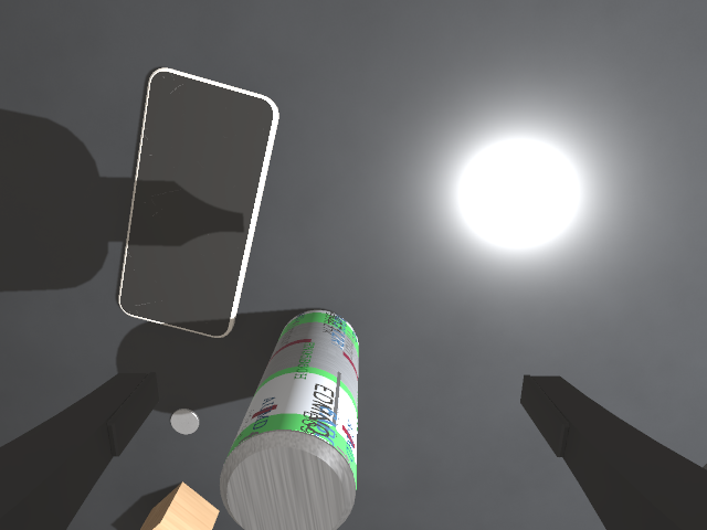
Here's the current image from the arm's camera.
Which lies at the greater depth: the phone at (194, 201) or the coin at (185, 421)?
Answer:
The coin
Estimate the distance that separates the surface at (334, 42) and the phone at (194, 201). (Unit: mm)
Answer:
123 millimeters
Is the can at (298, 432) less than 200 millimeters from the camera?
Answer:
Yes
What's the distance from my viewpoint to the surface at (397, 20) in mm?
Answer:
242 millimeters
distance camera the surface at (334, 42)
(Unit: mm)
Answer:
245 millimeters
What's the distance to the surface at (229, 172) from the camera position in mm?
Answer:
257 millimeters
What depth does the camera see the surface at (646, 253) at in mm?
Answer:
273 millimeters
